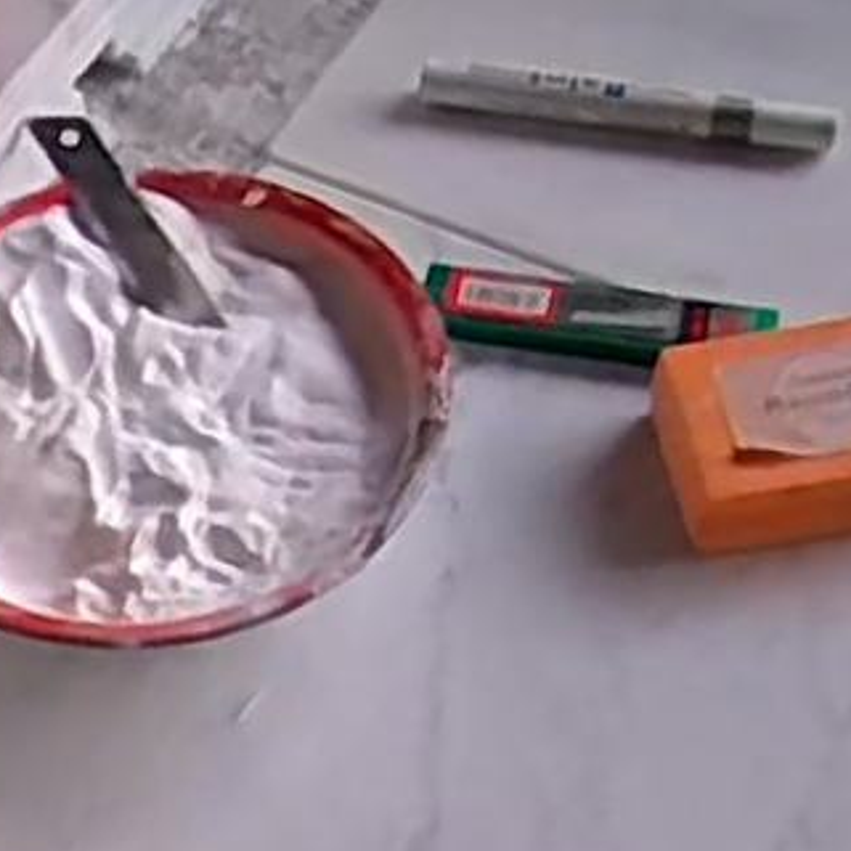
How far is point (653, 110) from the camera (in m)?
0.63
